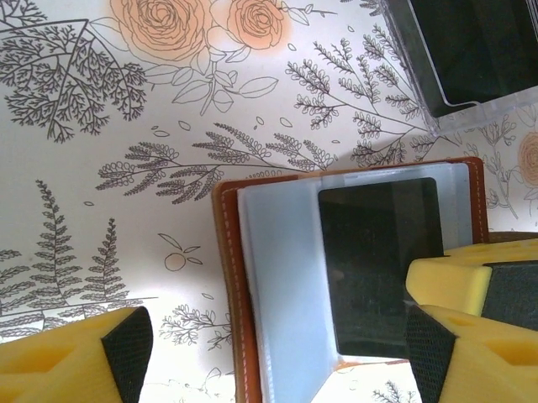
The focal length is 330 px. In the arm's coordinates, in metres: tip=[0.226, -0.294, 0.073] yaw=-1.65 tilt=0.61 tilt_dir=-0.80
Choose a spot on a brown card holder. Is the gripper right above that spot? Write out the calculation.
Brown card holder: at (232, 264)
Where the gripper would land: (240, 292)
Error right in the picture ≈ -0.003 m
Error up in the picture ≈ 0.011 m
Picture right, in the arm's axes = (cos(yaw), sin(yaw)) = (cos(-1.65), sin(-1.65)) = (-0.079, -0.997)
Picture up, in the arm's axes = (-sin(yaw), cos(yaw)) = (0.997, -0.079)
Move = error right × picture right + error up × picture up = -0.003 × (-0.079, -0.997) + 0.011 × (0.997, -0.079) = (0.011, 0.002) m
New position = tip + move = (0.226, -0.294) + (0.011, 0.002) = (0.237, -0.292) m
Distance to move = √(0.011² + 0.002²) = 0.011 m
Lined up (within 0.02 m)? 0.011 < 0.02, so yes
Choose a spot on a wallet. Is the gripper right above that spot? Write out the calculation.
Wallet: at (277, 276)
Where the gripper would land: (240, 292)
Error right in the picture ≈ 0.016 m
Error up in the picture ≈ 0.004 m
Picture right, in the arm's axes = (cos(yaw), sin(yaw)) = (cos(-1.65), sin(-1.65)) = (-0.079, -0.997)
Picture up, in the arm's axes = (-sin(yaw), cos(yaw)) = (0.997, -0.079)
Move = error right × picture right + error up × picture up = 0.016 × (-0.079, -0.997) + 0.004 × (0.997, -0.079) = (0.003, -0.016) m
New position = tip + move = (0.226, -0.294) + (0.003, -0.016) = (0.229, -0.310) m
Distance to move = √(0.003² + (-0.016)²) = 0.016 m
Lined up (within 0.02 m)? 0.016 < 0.02, so yes
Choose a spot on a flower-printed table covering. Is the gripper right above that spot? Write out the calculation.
Flower-printed table covering: at (139, 102)
Where the gripper would land: (240, 292)
Error right in the picture ≈ -0.034 m
Error up in the picture ≈ 0.076 m
Picture right, in the arm's axes = (cos(yaw), sin(yaw)) = (cos(-1.65), sin(-1.65)) = (-0.079, -0.997)
Picture up, in the arm's axes = (-sin(yaw), cos(yaw)) = (0.997, -0.079)
Move = error right × picture right + error up × picture up = -0.034 × (-0.079, -0.997) + 0.076 × (0.997, -0.079) = (0.078, 0.028) m
New position = tip + move = (0.226, -0.294) + (0.078, 0.028) = (0.304, -0.266) m
Distance to move = √(0.078² + 0.028²) = 0.083 m
Lined up (within 0.02 m)? 0.083 ≥ 0.02, so no
